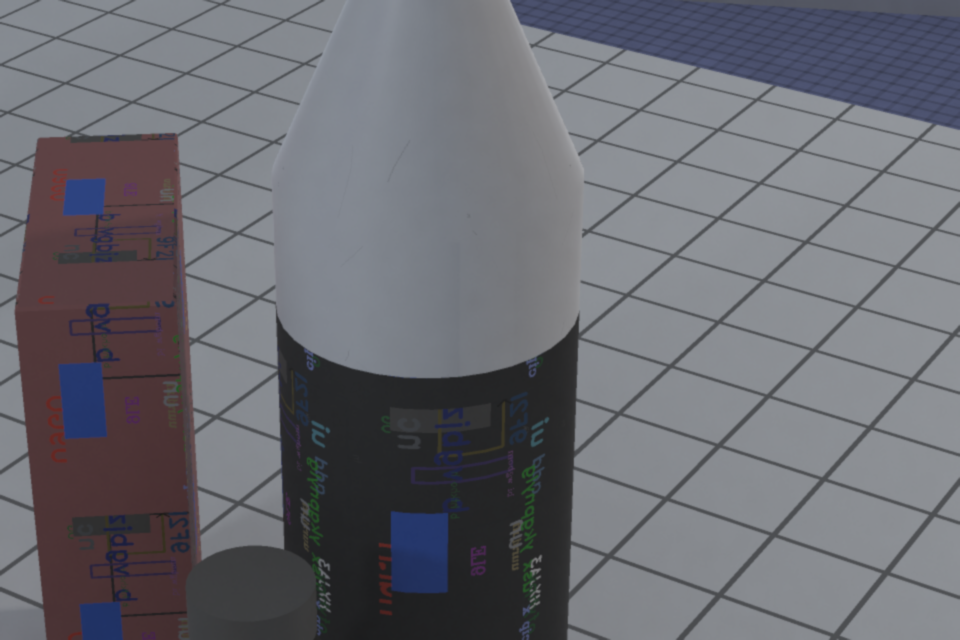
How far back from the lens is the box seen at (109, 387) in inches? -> 22.5 in.
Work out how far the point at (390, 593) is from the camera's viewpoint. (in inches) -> 22.9 in.
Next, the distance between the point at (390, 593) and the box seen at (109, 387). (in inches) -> 3.4 in.
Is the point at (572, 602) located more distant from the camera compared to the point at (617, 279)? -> No.
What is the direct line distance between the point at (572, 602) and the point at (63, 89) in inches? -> 17.7 in.
